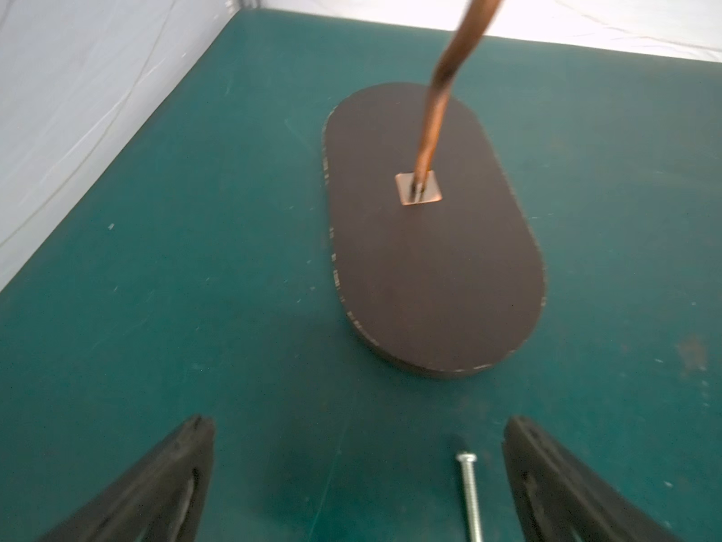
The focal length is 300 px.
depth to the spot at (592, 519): 6.5 cm
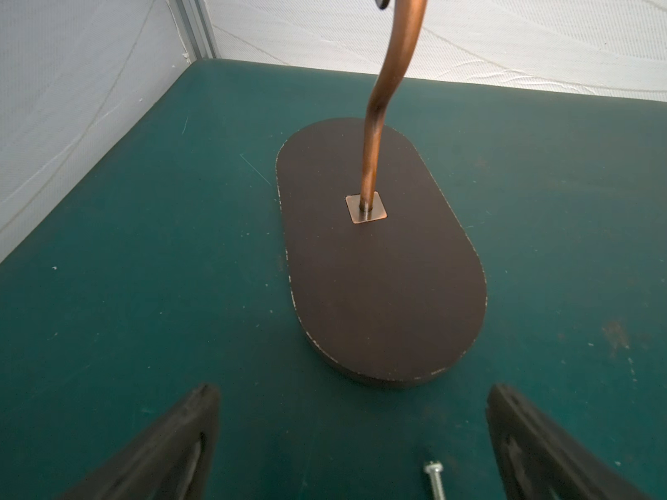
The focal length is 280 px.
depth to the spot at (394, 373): 13.4 cm
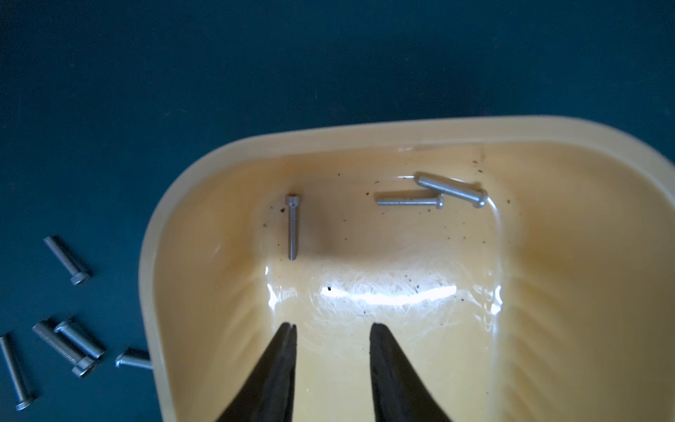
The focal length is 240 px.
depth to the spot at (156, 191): 14.3 cm
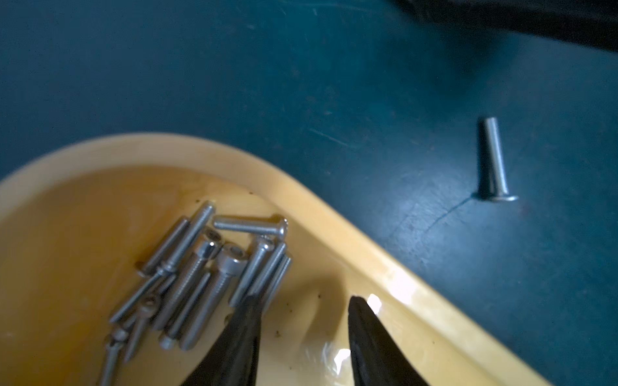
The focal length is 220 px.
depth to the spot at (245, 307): 8.7 cm
